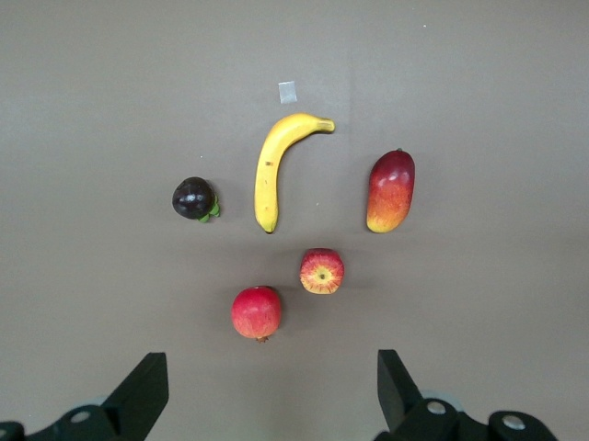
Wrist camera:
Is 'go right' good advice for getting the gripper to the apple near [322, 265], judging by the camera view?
yes
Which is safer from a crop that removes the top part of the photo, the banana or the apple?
the apple
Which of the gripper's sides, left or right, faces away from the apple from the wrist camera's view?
left
